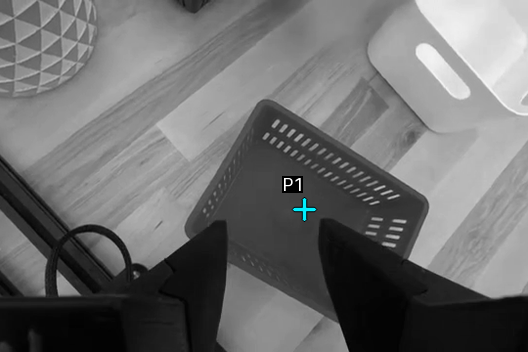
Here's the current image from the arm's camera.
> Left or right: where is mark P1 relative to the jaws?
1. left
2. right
2. right
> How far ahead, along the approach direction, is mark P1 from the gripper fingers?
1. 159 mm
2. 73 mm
1. 159 mm
